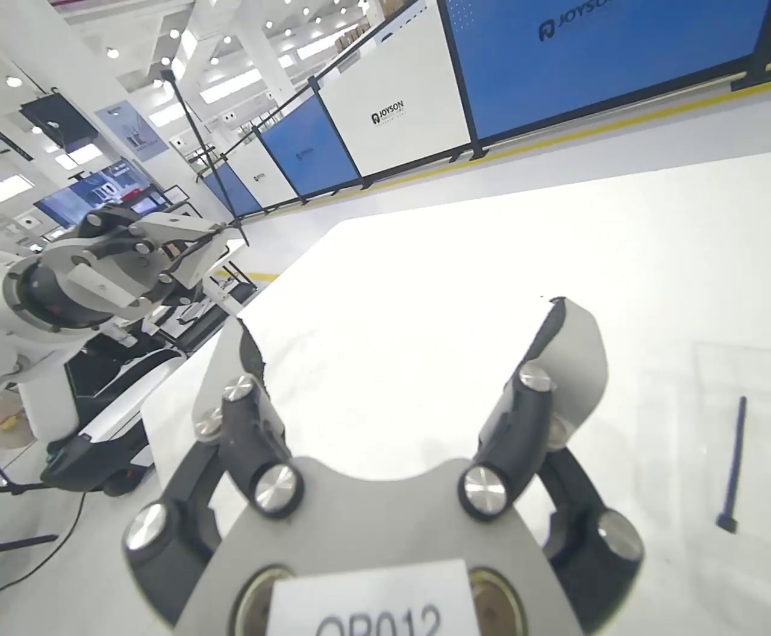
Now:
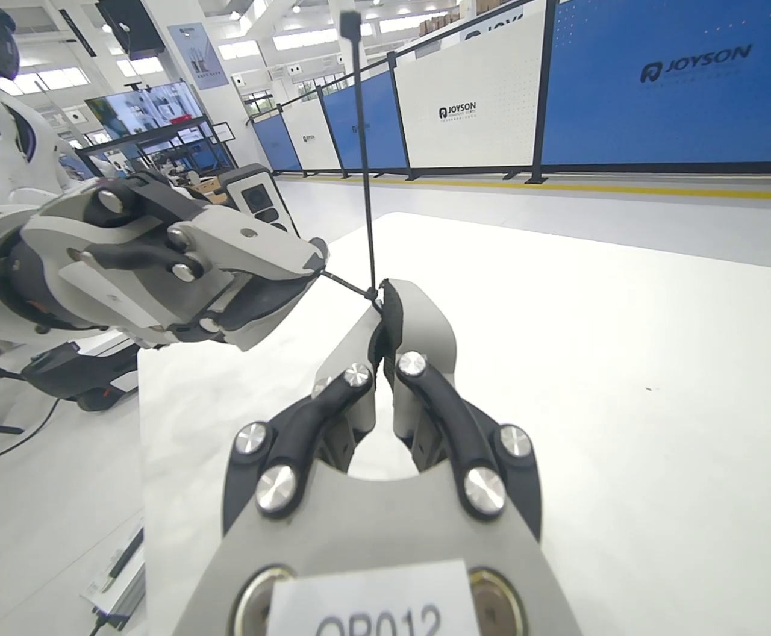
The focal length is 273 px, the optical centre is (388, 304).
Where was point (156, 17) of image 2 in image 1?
[82, 107]
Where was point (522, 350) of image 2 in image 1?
[452, 300]
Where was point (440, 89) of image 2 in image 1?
[368, 97]
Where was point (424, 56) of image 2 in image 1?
[347, 69]
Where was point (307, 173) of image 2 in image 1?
[267, 210]
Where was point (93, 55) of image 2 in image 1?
[30, 159]
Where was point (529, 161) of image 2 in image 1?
[467, 139]
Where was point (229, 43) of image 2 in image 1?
[158, 110]
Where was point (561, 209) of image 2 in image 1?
[507, 174]
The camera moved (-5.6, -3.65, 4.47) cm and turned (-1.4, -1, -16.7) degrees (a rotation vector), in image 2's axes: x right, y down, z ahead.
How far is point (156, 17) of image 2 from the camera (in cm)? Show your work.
In image 1: (82, 107)
Lens distortion: too large to triangulate
Depth by eye ~ 340.3 cm
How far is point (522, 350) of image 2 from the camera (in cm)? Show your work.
In image 1: (452, 300)
Lens distortion: small
Without the rotation = (452, 300) rotated by (1.4, 1, 16.7) degrees = (456, 313)
Disparity in x = 456 - 522 = -66 px
Pixels from centre = 456 - 388 = 68 px
Depth = (focal length * move right - pixels from centre * move ahead) / disparity = (273 * (-5.6) - 68 * 4.47) / (-66) = (-1528.8 - 303.96) / (-66) = -1832.76 / (-66) = 27.8 cm
